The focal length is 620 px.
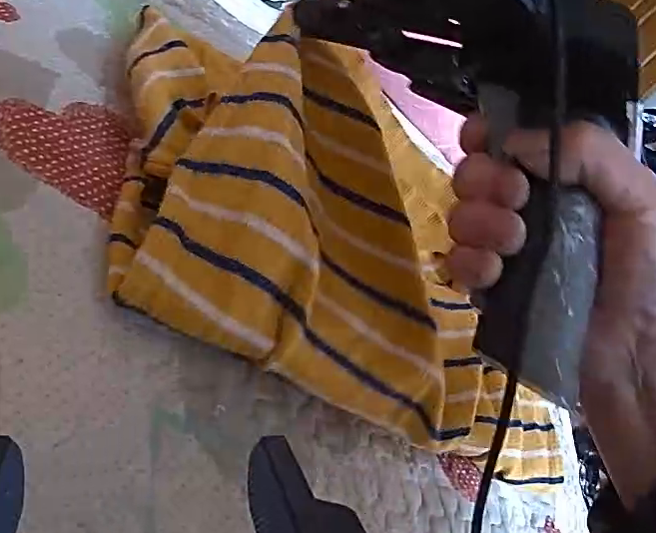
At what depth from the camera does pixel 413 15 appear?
0.235 m

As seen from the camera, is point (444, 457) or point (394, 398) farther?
point (444, 457)

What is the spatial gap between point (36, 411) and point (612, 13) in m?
0.250

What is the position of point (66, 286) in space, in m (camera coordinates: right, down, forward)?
(-0.103, 0.008, 0.227)

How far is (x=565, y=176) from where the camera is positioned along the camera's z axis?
0.677 feet

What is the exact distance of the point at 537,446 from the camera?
47.1 centimetres

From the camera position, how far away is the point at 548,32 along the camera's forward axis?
0.201 m

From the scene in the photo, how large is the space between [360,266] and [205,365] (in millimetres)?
90

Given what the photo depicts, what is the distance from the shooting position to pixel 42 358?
19.8 cm

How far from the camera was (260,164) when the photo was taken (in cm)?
26.5

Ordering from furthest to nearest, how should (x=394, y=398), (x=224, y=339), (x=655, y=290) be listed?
(x=394, y=398) > (x=224, y=339) > (x=655, y=290)

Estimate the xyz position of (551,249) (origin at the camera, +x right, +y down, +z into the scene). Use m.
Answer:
(0.080, -0.006, 0.206)

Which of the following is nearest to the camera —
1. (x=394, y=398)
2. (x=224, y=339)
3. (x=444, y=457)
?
(x=224, y=339)

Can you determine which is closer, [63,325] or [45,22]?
[63,325]

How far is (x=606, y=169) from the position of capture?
0.666 feet

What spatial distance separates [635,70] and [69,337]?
0.755 feet

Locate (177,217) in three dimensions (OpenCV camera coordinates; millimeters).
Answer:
(-64, -21, 257)

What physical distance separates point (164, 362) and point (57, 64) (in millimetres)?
190

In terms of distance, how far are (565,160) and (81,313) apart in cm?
19.2

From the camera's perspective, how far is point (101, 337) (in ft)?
0.743

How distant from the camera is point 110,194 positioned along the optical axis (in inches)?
11.08

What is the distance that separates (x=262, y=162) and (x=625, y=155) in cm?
15.3

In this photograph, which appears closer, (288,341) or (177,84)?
(288,341)
